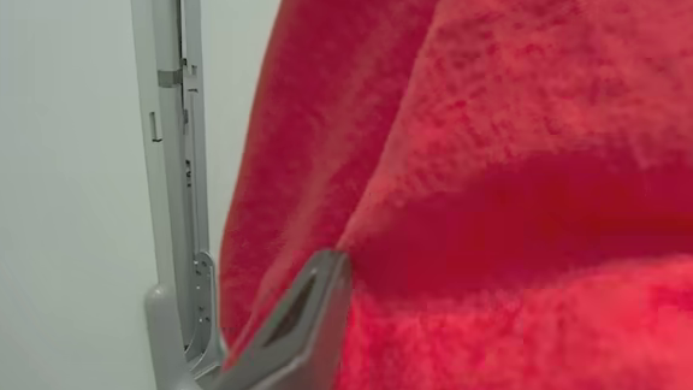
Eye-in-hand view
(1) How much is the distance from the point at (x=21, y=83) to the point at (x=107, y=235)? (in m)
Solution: 0.191 m.
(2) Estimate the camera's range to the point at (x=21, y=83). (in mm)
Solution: 587 mm.
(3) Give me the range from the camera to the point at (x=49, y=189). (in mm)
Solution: 635 mm.
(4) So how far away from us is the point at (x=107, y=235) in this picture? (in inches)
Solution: 27.8 in.
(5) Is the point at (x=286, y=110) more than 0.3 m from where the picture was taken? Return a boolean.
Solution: False
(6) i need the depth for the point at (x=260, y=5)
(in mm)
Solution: 720 mm.
